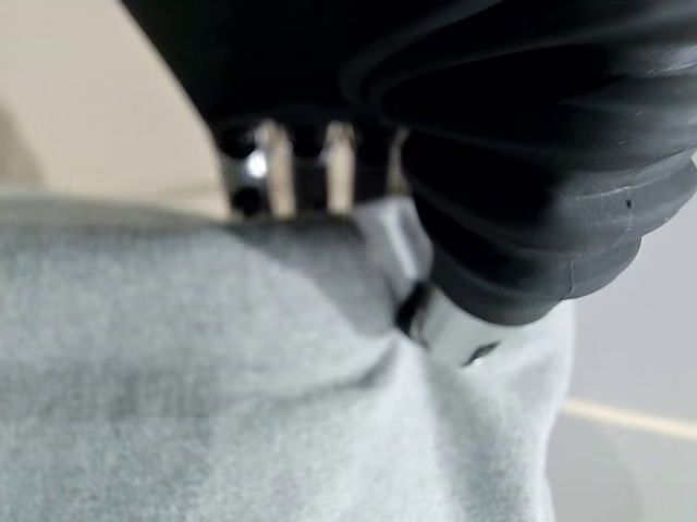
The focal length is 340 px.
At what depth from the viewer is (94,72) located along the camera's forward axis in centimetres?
18.6

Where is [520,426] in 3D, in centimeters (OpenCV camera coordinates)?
(5.2, 4.7, 10.9)

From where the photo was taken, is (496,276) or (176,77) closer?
(496,276)

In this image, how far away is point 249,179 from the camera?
0.385 ft

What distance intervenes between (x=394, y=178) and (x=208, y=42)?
6.9cm

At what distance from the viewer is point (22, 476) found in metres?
0.073

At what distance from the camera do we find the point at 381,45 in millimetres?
57

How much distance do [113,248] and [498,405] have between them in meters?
0.121

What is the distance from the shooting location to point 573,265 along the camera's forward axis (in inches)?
2.59

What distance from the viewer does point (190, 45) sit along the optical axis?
0.077 meters

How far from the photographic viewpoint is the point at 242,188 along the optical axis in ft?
0.391

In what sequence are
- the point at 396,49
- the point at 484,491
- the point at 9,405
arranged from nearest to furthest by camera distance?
the point at 396,49, the point at 9,405, the point at 484,491

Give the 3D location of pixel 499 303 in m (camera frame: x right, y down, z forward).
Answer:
(0.030, 0.005, 0.072)

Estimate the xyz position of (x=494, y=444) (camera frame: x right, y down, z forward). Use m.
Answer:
(0.043, 0.051, 0.107)

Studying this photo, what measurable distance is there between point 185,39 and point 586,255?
95 millimetres

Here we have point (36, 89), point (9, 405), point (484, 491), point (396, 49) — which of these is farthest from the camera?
point (36, 89)

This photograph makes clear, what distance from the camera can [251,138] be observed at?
0.109 metres

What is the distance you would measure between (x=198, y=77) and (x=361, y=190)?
5.9 centimetres

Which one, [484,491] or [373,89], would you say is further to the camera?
[484,491]

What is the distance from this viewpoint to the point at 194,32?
7.4 cm

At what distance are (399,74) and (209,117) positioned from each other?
0.208ft

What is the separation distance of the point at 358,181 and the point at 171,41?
0.210 ft

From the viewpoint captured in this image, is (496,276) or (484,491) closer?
(496,276)
